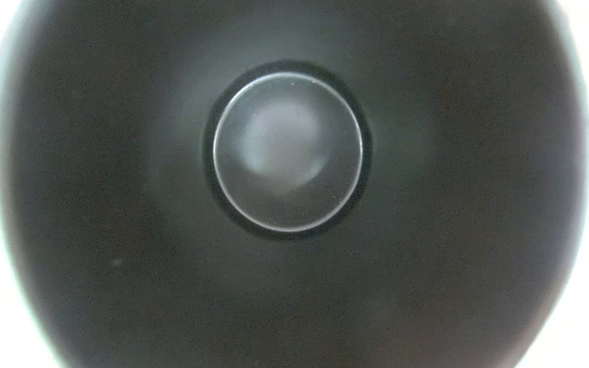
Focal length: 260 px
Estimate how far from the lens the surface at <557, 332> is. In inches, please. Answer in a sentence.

The camera is separated from the surface at <557, 332> by 7.7 inches.

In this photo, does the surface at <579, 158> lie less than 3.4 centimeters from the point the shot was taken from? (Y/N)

N

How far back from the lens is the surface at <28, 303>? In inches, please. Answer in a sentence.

In this image, the depth of the surface at <28, 303> is roughly 2.8 inches.

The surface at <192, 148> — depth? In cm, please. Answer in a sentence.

The camera is separated from the surface at <192, 148> by 13.3 centimeters.

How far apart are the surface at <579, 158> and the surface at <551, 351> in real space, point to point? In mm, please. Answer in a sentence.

A string stretched from the surface at <579, 158> to the surface at <551, 351> would measure 204 millimeters.

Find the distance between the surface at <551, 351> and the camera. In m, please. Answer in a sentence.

The depth of the surface at <551, 351> is 0.196 meters.

